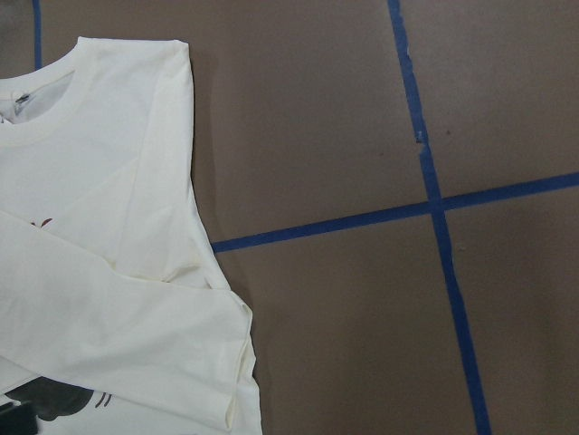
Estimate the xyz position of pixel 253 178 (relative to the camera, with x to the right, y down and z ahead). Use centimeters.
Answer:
(-3.4, -3.5, 38.4)

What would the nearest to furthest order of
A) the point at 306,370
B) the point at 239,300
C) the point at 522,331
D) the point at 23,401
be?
the point at 522,331, the point at 306,370, the point at 239,300, the point at 23,401

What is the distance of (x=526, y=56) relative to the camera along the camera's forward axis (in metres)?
0.329

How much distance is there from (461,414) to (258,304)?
17.8 cm

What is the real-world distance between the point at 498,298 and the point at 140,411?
32.1cm

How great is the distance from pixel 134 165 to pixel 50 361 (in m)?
0.212

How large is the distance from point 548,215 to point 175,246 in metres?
0.311

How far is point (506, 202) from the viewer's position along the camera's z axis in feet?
1.043

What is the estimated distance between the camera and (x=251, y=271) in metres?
0.371

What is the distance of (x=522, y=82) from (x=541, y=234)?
0.391 ft

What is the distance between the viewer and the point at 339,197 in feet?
1.170

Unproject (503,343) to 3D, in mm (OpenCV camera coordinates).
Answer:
(155, 93, 304)

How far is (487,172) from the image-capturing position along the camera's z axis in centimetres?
32.5

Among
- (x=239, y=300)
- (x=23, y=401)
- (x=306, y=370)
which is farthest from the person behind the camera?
(x=23, y=401)

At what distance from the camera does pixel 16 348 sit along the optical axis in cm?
43.3

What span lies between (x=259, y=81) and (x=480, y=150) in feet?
0.677

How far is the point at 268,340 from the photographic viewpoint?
35.7 centimetres

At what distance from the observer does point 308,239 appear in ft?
1.179

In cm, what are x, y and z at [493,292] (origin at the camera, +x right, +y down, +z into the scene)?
(15.1, 5.7, 31.1)

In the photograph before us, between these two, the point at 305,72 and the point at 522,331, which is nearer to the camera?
the point at 522,331

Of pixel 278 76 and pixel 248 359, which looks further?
pixel 278 76

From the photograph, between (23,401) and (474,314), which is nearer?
(474,314)

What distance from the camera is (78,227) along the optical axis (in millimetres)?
435
